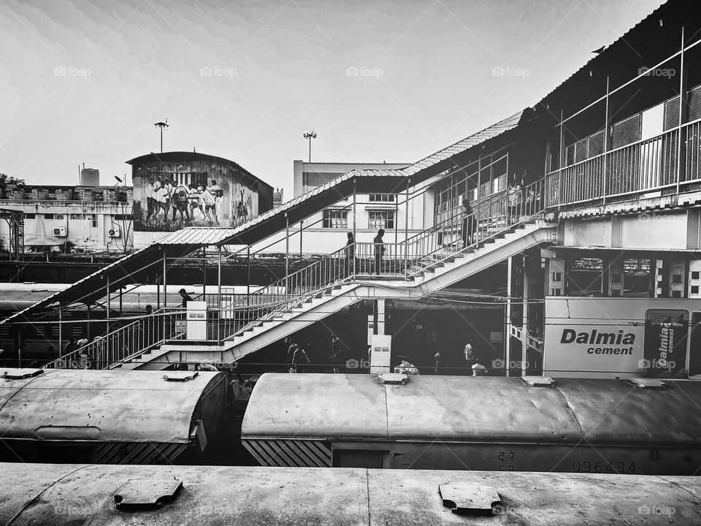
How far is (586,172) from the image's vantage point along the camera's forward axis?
10391mm

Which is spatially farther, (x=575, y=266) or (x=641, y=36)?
(x=575, y=266)

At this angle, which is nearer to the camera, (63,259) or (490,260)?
(490,260)

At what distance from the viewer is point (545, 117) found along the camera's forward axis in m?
12.8

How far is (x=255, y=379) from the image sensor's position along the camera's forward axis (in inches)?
555

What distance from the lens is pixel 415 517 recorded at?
4.41 m

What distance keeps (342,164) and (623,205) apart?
33588 millimetres

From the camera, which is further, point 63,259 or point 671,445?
point 63,259

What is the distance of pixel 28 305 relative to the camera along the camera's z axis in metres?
18.7

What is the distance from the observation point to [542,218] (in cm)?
1214

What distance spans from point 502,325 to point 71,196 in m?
40.1

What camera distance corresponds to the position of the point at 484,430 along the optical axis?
24.3ft

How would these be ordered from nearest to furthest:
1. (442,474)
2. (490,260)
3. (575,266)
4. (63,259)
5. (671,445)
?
(442,474) → (671,445) → (490,260) → (575,266) → (63,259)

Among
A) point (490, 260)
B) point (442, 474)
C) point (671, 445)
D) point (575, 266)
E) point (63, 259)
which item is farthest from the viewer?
point (63, 259)

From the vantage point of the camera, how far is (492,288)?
23.1 meters

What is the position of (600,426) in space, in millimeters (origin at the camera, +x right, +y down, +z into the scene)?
(4127, 2693, 7434)

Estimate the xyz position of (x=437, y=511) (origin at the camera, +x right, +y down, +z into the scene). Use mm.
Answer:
(882, 2506, 4555)

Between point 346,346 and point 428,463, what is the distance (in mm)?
10848

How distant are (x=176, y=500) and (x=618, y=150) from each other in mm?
9497

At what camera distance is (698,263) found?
12.1m

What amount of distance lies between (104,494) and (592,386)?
315 inches

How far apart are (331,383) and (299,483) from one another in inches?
142

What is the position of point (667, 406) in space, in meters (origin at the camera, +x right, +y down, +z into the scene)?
(5.45, 2.47, 7.76)
